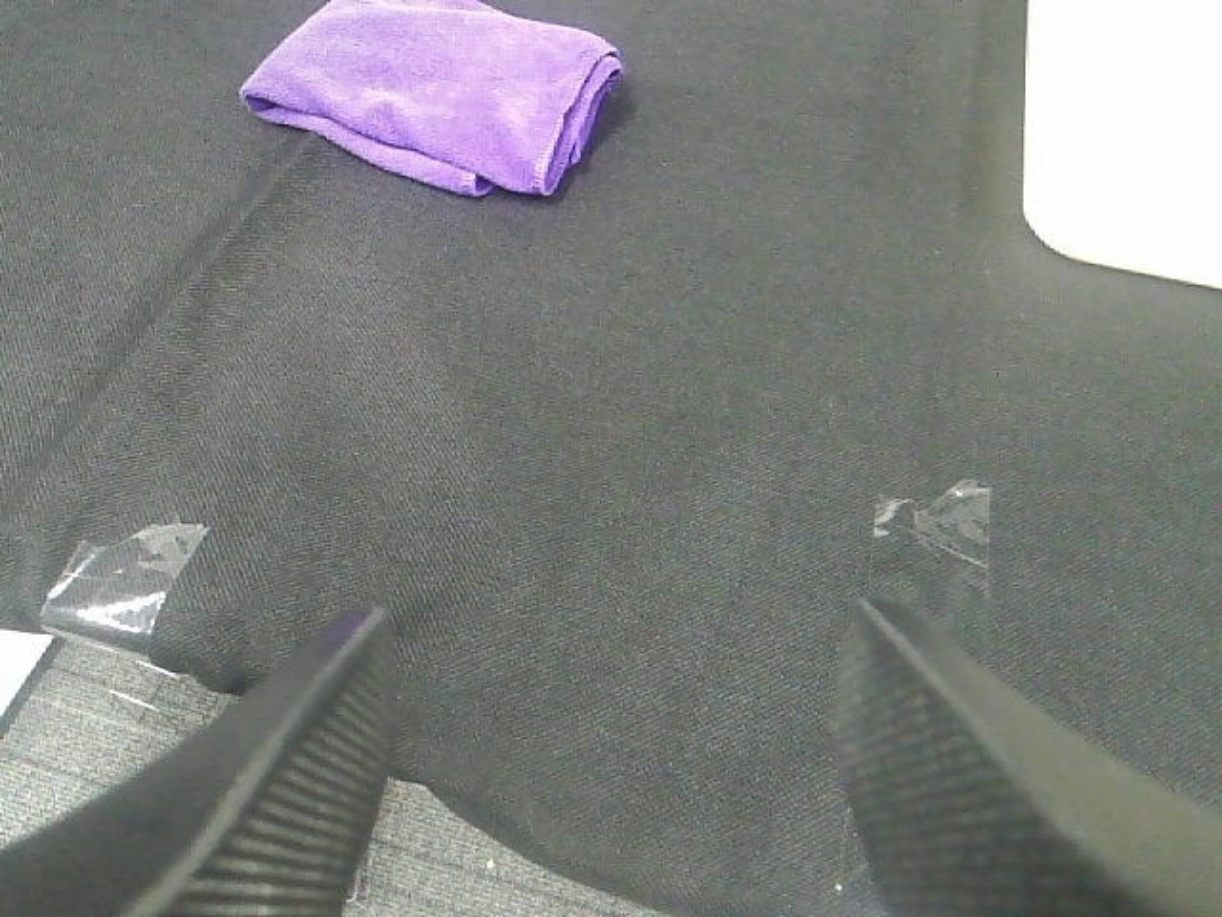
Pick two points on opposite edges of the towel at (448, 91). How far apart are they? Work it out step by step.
True span ≈ 17.5 cm
Endpoints: (282, 44), (590, 132)
Span in pixels = sqrt((590 - 282)^2 + (132 - 44)^2) = 320 px
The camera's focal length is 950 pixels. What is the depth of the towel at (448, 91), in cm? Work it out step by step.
Depth = focal length * true span / span in pixels = 950 * 17.5 / 320 = 52.0 cm
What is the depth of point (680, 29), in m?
0.565
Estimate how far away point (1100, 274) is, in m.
0.456
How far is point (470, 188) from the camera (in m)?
0.481
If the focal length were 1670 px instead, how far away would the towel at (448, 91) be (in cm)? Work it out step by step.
Depth = focal length * true span / span in pixels = 1670 * 17.5 / 320 = 91.3 cm
